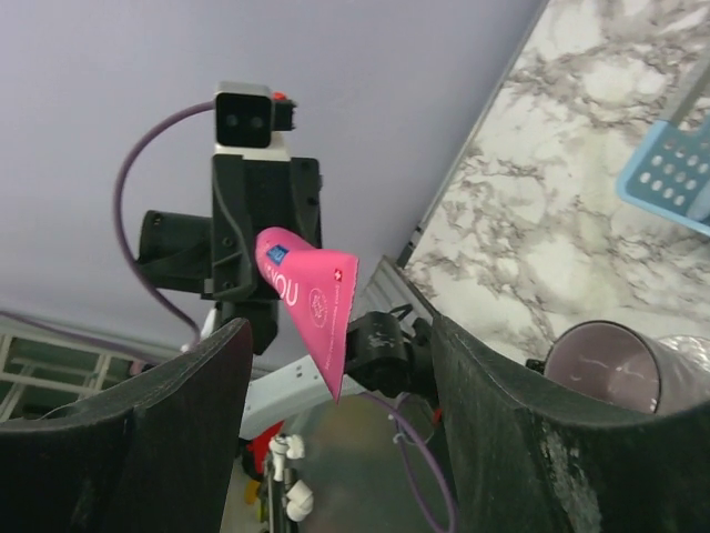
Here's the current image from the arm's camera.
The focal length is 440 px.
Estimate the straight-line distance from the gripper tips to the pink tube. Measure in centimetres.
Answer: 1.9 cm
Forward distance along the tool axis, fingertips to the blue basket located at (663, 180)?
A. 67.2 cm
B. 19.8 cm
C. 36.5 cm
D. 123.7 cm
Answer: B
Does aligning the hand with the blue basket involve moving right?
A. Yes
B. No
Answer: A
